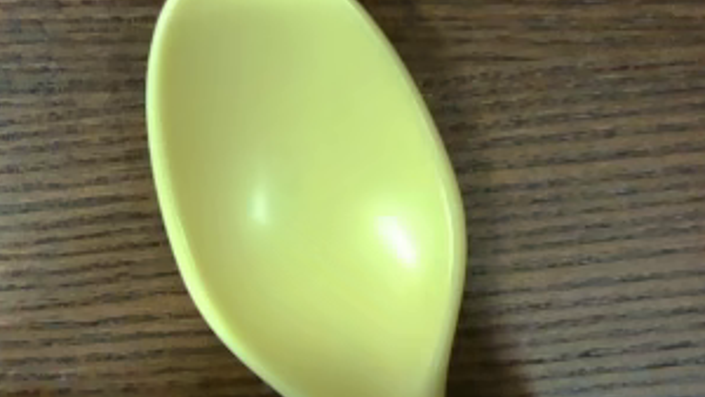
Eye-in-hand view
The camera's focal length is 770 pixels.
The spot at pixel (555, 78) is how far from the camera? A rough figure will do.
=> 0.10 meters
What's the range from the camera to the yellow spoon at pixel (306, 212)? A rough figure will do.
=> 0.09 meters
Work out how far the spot at pixel (457, 132) is from the camera's viewpoint. A rough figure will do.
=> 0.10 meters
